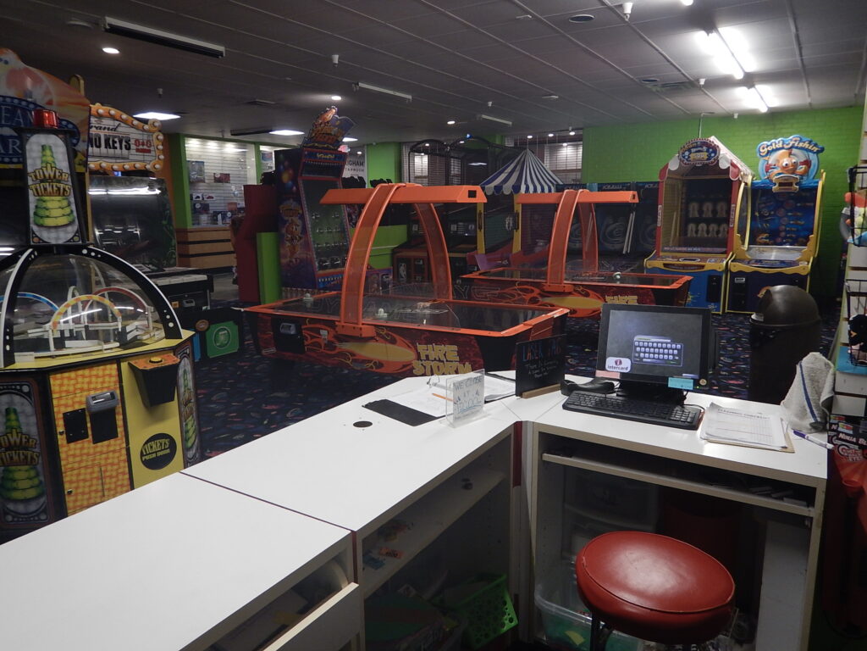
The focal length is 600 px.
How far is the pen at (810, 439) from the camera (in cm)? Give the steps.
Edges: (792, 430), (832, 447)
Real span parallel to the image plane ≈ 13.9 cm
Span in pixels = √((832 - 792)² + (447 - 430)²) = 43 px
Distance from the camera = focal length · real span / span in pixels = 600 · 13.9 / 43 = 194.0 cm
